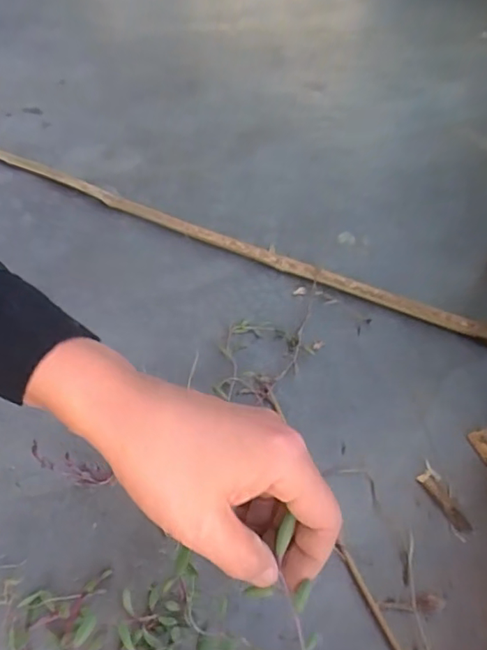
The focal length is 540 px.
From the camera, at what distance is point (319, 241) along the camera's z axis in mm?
508

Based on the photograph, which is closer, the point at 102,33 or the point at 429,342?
the point at 429,342

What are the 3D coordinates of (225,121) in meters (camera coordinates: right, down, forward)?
(-0.021, -0.218, 0.612)

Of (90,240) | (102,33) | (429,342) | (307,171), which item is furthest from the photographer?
(102,33)

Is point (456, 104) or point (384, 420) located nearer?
point (384, 420)

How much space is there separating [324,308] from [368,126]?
257 mm

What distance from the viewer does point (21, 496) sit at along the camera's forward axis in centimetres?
34.8

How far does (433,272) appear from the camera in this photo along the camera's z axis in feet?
1.645

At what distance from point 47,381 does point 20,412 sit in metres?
0.182

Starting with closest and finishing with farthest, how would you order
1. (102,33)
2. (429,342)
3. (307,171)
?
(429,342) → (307,171) → (102,33)

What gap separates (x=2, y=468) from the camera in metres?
0.359

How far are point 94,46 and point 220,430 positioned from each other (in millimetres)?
610

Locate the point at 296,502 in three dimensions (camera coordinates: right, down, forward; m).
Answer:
(0.023, 0.078, 0.236)

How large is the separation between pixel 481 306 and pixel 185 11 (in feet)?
1.834

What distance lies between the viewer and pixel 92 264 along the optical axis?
1.567 feet

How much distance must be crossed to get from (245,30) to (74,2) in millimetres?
257

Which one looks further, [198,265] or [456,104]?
[456,104]

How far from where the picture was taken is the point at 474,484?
0.369m

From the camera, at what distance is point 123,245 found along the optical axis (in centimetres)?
49.2

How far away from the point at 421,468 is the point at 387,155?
339 mm

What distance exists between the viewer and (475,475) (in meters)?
0.373

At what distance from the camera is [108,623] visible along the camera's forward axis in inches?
11.79

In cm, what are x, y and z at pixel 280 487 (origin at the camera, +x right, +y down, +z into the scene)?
(1.6, 7.0, 23.0)
